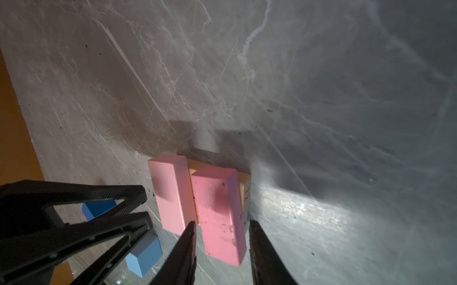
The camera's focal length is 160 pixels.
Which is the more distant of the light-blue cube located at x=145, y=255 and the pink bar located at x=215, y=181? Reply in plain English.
Between the light-blue cube located at x=145, y=255 and the pink bar located at x=215, y=181, the object deeper in the scene is the light-blue cube.

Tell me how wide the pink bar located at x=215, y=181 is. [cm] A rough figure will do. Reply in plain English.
The estimated width of the pink bar located at x=215, y=181 is 3 cm.

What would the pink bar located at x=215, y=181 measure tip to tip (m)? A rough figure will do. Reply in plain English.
Physically, the pink bar located at x=215, y=181 is about 0.06 m in length.

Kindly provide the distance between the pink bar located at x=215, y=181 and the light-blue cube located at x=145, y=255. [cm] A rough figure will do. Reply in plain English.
The 3D distance between the pink bar located at x=215, y=181 and the light-blue cube located at x=145, y=255 comes to 17 cm.

